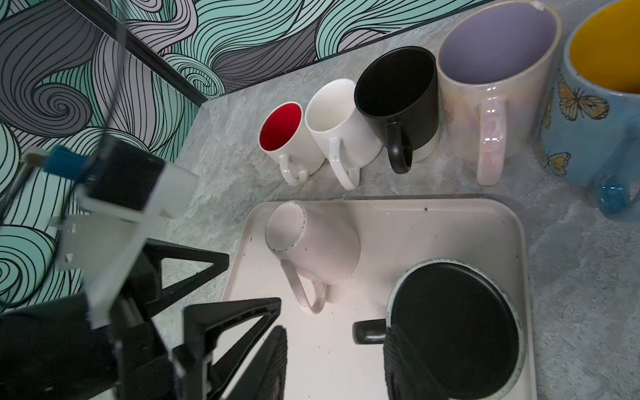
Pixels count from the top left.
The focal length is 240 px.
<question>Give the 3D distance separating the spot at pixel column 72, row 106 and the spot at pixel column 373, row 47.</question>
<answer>about 26.5 inches</answer>
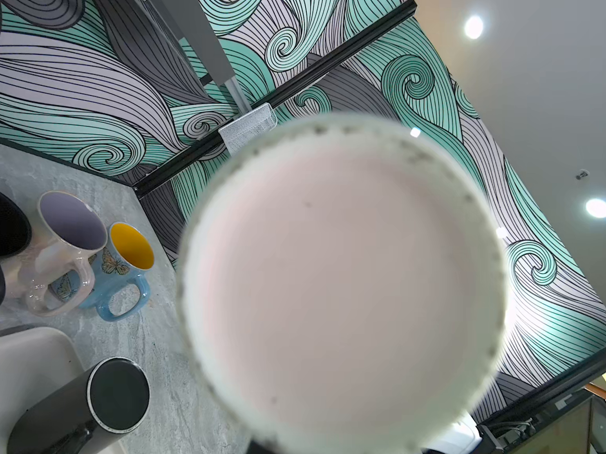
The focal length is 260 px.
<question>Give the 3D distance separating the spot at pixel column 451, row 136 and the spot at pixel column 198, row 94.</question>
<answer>about 27.2 inches</answer>
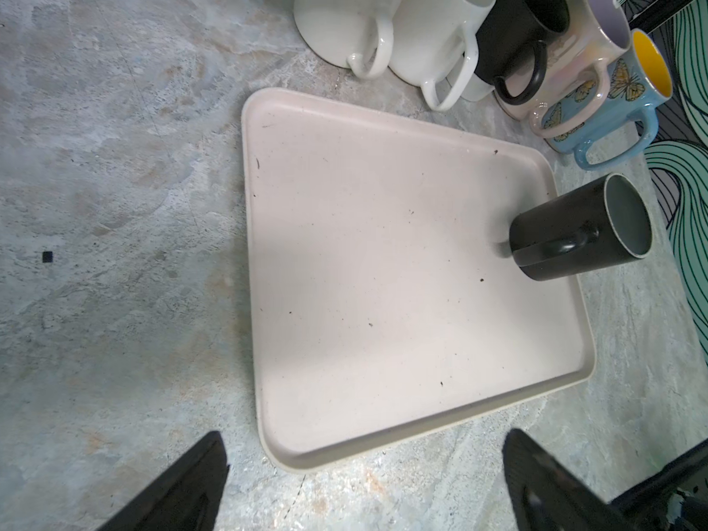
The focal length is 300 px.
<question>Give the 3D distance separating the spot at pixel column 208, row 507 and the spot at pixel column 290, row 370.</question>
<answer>about 5.0 inches</answer>
